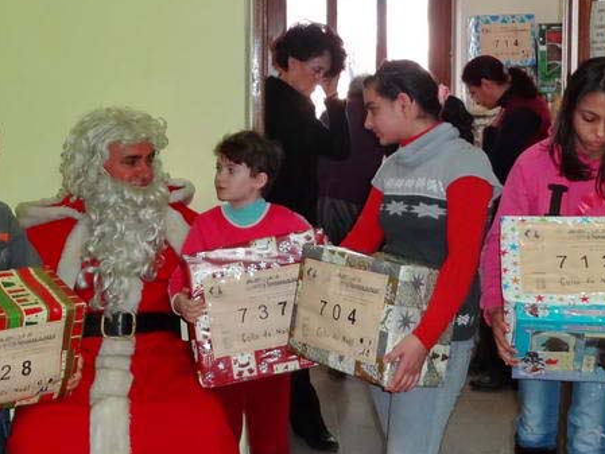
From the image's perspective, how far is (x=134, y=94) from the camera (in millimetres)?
3192

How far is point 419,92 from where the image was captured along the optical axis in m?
2.42

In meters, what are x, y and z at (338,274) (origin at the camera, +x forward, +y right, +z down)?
(2.39, 0.09, 0.11)

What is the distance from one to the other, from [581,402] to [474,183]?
637 mm

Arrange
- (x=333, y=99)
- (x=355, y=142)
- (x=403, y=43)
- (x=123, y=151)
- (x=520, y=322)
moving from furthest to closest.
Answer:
(x=403, y=43), (x=355, y=142), (x=333, y=99), (x=123, y=151), (x=520, y=322)

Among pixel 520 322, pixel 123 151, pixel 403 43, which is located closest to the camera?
pixel 520 322

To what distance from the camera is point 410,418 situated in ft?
7.83

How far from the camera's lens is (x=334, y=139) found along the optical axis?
3882 millimetres

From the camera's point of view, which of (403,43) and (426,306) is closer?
(426,306)

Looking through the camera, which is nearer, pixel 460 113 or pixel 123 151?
pixel 123 151

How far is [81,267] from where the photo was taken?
282 centimetres

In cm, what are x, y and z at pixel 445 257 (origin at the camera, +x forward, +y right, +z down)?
(239, 33, 7)

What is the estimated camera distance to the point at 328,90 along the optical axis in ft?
12.8

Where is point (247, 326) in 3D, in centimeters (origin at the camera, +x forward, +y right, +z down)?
(255, -14, 25)

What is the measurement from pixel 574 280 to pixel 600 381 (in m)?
0.27

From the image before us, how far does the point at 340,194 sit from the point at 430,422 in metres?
2.81

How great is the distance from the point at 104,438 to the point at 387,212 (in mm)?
889

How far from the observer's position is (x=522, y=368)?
2337mm

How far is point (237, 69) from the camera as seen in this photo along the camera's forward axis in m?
3.20

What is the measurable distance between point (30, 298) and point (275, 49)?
5.62ft

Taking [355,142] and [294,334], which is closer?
[294,334]

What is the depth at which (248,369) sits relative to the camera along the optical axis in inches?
101

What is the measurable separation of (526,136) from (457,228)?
2627 millimetres
